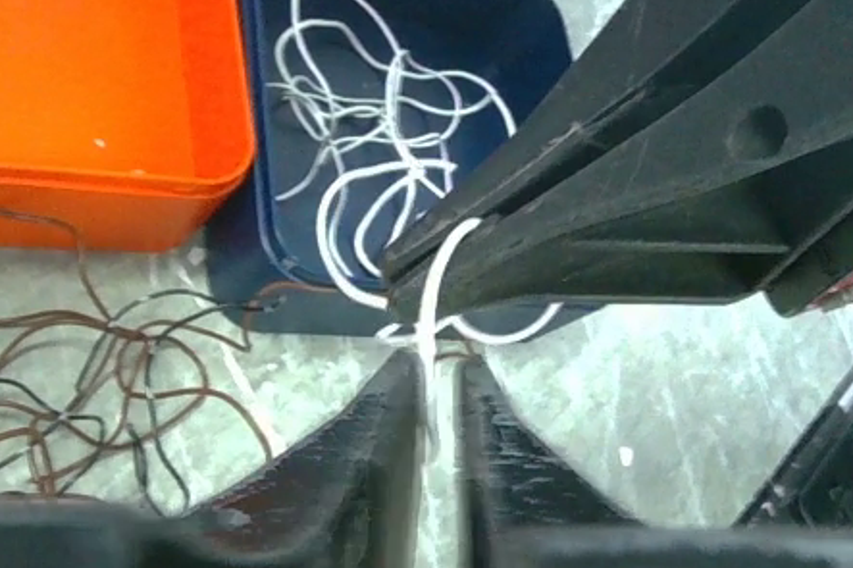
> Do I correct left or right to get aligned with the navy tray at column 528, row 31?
The answer is right.
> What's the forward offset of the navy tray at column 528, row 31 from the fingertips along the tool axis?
About 0.312m along the axis.
